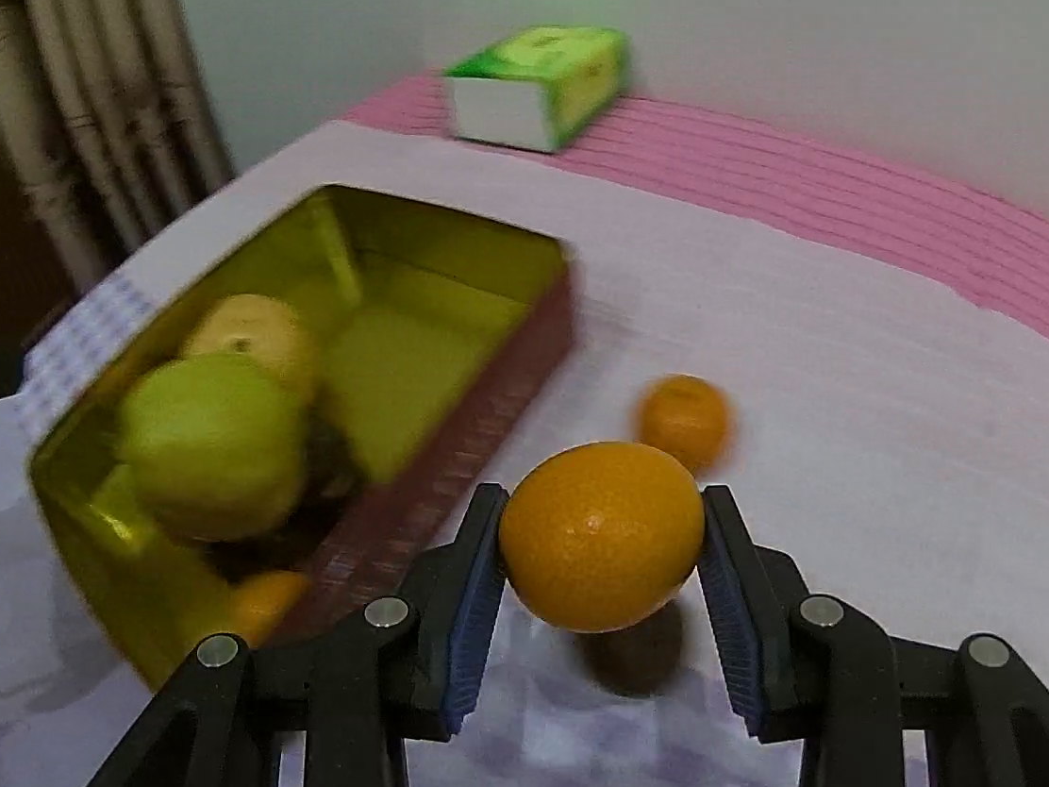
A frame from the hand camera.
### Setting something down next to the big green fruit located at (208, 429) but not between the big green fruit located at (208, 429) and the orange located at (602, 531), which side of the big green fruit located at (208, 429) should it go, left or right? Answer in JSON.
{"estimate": "left"}

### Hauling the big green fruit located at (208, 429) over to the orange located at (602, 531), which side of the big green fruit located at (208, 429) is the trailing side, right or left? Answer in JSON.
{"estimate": "left"}

